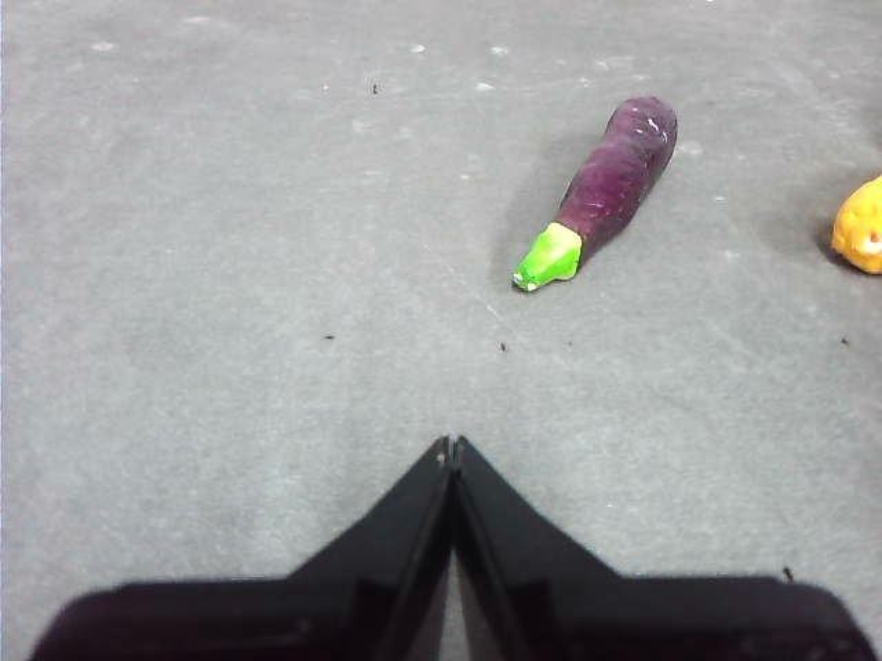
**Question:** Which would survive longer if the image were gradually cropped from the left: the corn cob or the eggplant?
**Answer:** the corn cob

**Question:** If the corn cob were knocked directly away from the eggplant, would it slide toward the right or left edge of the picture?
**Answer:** right

